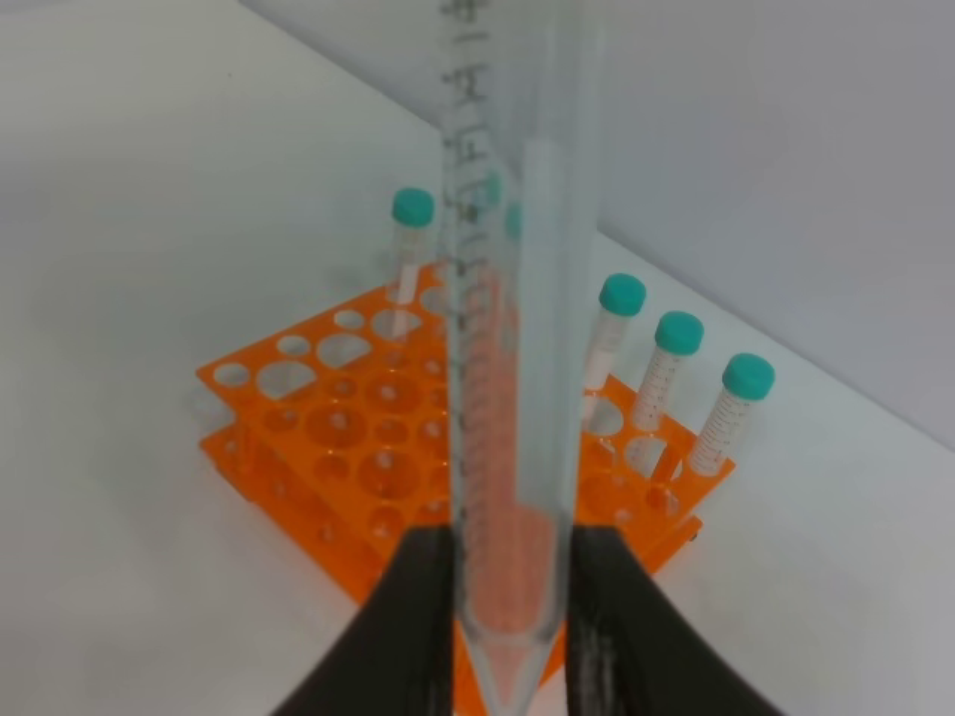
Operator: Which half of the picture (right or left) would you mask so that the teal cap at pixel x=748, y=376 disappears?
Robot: right
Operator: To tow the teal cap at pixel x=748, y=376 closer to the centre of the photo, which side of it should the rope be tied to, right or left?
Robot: left
